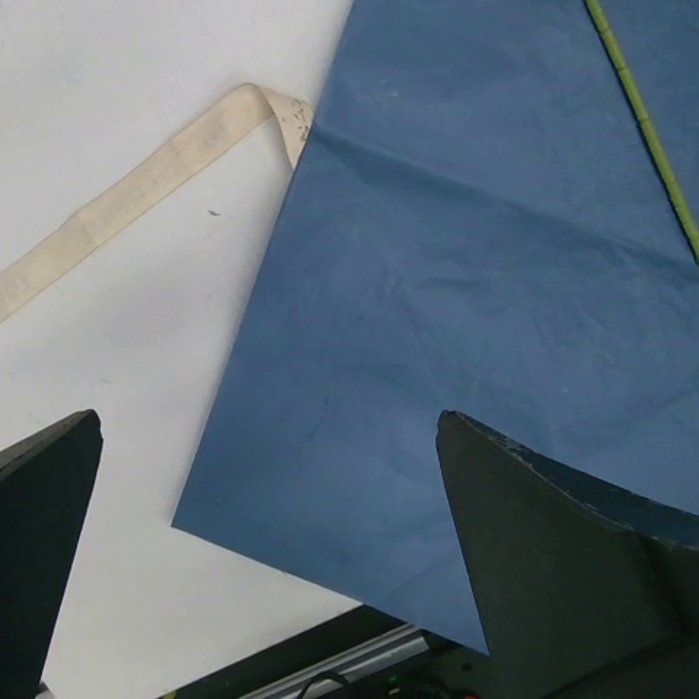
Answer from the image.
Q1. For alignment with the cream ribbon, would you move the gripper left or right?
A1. left

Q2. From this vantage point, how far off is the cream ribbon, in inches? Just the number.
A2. 12.6

